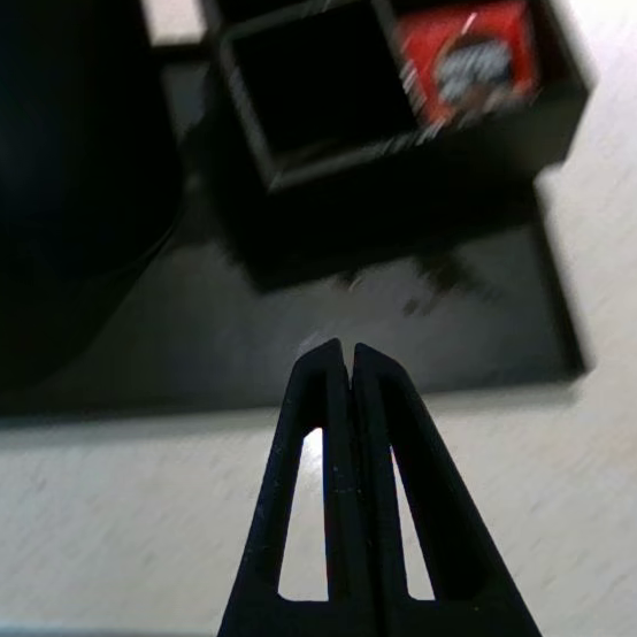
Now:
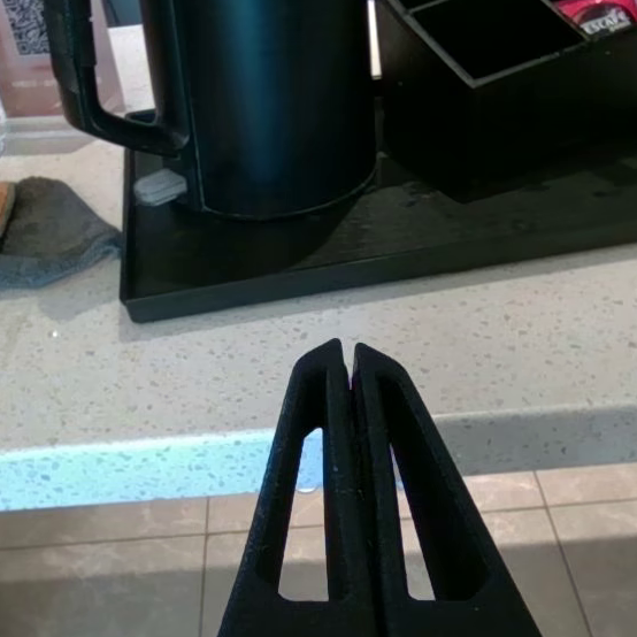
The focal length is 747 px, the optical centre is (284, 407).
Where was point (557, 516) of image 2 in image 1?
hidden
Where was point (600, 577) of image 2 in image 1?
hidden
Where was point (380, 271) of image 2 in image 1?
[133, 411]
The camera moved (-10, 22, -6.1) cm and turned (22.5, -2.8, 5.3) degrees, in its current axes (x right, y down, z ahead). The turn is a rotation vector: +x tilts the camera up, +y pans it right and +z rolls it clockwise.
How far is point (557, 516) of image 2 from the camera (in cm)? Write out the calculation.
In image 1: hidden, so can't triangulate
Estimated depth ≈ 134.9 cm
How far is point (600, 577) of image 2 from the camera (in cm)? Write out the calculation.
In image 1: hidden, so can't triangulate
Estimated depth ≈ 126.2 cm
